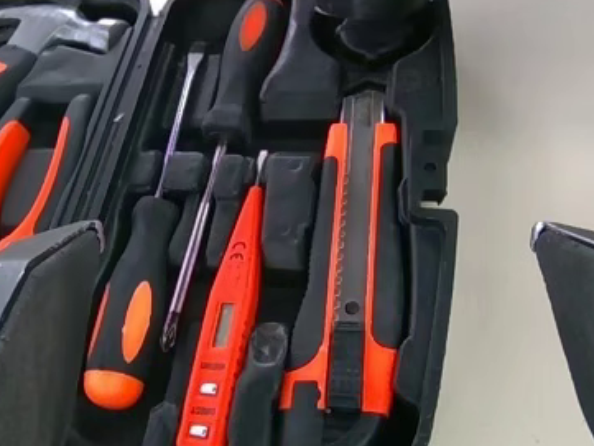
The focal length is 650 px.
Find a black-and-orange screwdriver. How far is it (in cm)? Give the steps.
Pixel: (229, 316)
Edge pixels: (208, 300), (256, 311)
Size in pixels = √((256 - 208)² + (311 - 300)²) = 49 px
Physical size ≈ 1.8 cm
Distance = focal length · physical size / size in pixels = 650 · 1.8 / 49 = 23.9 cm
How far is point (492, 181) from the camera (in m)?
0.263
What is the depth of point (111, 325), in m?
0.237
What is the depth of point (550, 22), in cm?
30.2
